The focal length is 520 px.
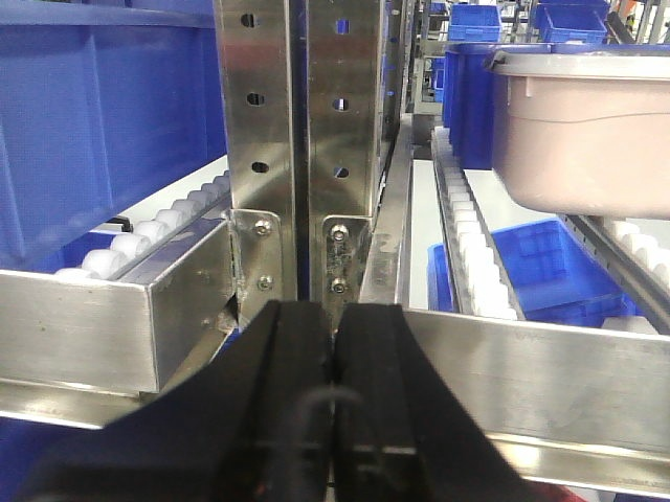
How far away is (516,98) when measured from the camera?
50.6cm

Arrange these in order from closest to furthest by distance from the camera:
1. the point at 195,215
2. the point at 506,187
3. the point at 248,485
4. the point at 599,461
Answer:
the point at 248,485, the point at 599,461, the point at 195,215, the point at 506,187

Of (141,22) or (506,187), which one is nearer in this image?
(141,22)

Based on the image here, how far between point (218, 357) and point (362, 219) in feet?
0.988

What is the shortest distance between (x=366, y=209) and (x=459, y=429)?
0.315m

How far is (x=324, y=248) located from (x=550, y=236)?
105.6 centimetres

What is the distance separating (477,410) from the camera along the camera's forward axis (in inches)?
11.12

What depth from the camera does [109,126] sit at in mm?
424

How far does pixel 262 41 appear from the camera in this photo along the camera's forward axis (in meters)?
0.325

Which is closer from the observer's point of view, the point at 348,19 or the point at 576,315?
the point at 348,19

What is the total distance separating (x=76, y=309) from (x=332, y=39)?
0.717 feet

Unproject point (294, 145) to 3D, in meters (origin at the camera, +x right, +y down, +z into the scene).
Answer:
(-0.021, -0.057, 0.360)

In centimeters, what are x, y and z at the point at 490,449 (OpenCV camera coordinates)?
(2.1, 2.8, 6.7)

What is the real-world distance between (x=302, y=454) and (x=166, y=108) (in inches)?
19.14

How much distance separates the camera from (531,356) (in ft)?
0.873

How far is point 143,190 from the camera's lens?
487mm

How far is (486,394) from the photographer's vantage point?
0.912ft

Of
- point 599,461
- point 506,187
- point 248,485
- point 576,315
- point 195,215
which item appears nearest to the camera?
point 248,485

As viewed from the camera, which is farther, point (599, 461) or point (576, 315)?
point (576, 315)

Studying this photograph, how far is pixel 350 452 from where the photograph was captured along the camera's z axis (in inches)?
2.82

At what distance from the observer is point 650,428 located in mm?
272

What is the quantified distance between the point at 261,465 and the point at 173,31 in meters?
0.504

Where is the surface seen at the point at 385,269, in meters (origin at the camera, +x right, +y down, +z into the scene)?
(0.038, 0.026, 0.324)
